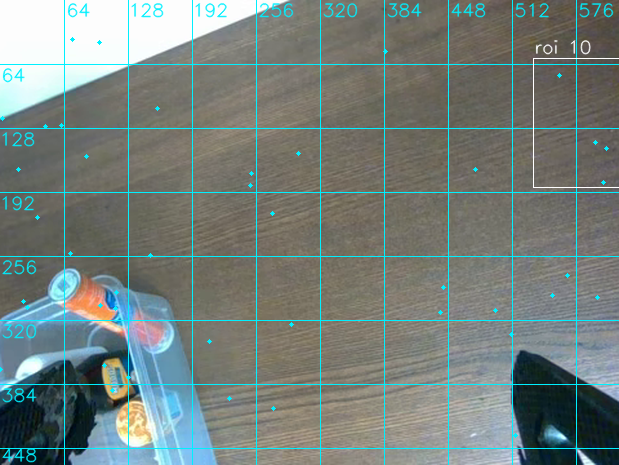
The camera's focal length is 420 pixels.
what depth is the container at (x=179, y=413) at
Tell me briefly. The camera depth at the container at (x=179, y=413) is 35.1 cm.
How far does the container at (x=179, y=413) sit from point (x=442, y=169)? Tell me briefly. Point (x=442, y=169) and the container at (x=179, y=413) are 32.2 cm apart.
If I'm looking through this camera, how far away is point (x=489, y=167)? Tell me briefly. The camera depth at point (x=489, y=167) is 39.4 cm.
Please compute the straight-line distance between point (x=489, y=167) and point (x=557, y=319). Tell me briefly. distance from point (x=489, y=167) to point (x=557, y=319) is roughly 14.2 cm
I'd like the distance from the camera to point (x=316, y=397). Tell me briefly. The camera depth at point (x=316, y=397) is 38.3 cm.
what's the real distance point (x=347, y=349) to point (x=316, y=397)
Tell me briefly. The distance from point (x=347, y=349) to point (x=316, y=397) is 5.2 cm.
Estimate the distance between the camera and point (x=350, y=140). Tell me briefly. Point (x=350, y=140) is at a depth of 42.1 cm.
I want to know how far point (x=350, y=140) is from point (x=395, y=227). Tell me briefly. The 3D distance between point (x=350, y=140) and point (x=395, y=227) comes to 9.9 cm.
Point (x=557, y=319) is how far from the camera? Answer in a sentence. Seen from the camera, point (x=557, y=319) lies at a depth of 36.3 cm.
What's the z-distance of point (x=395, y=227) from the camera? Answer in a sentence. From the viewpoint of this photo, point (x=395, y=227) is 39.8 cm away.
